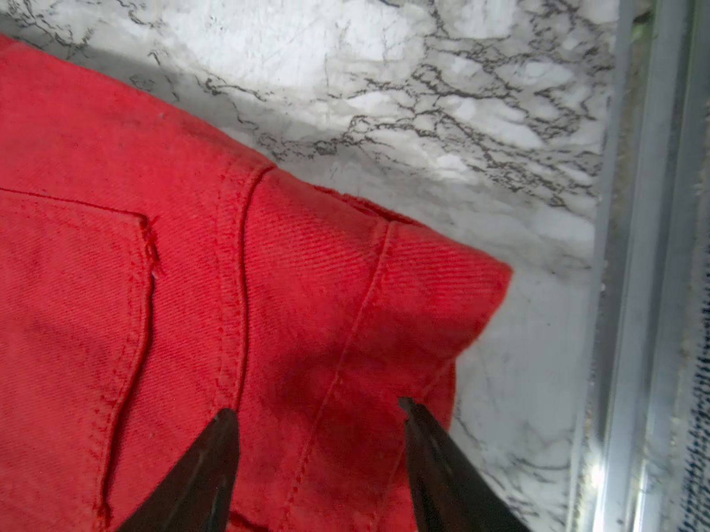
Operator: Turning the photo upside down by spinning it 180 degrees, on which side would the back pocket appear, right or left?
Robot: right
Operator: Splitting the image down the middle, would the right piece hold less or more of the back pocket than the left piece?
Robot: less
